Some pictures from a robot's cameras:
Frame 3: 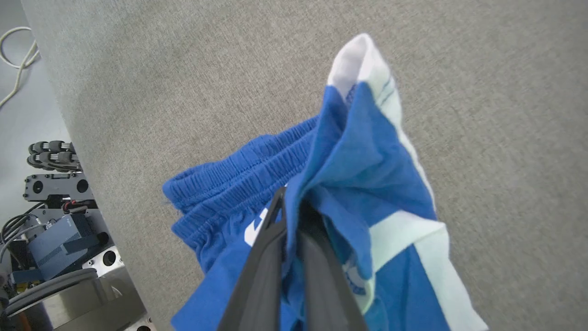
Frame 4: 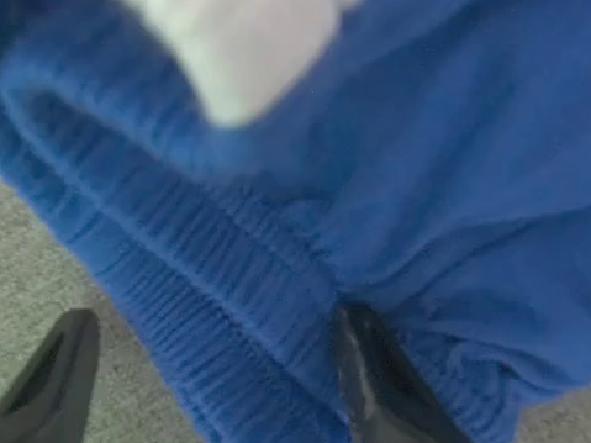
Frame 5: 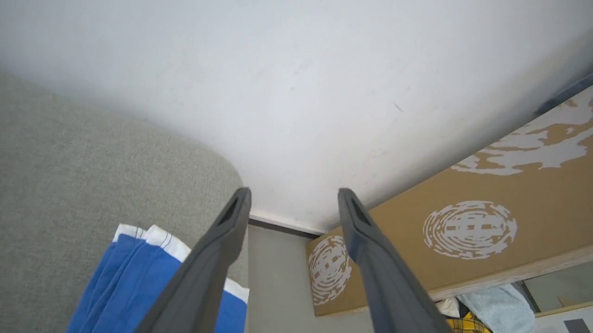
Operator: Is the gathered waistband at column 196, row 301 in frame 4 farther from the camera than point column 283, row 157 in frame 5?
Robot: No.
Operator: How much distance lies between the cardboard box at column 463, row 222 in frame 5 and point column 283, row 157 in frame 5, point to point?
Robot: 0.410 m.
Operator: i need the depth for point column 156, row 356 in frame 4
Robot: 0.098 m.
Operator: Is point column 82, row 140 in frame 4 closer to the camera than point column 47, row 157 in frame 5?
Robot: Yes.
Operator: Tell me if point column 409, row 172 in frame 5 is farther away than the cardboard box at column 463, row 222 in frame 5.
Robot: Yes.
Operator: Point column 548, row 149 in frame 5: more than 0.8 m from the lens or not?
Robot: No.
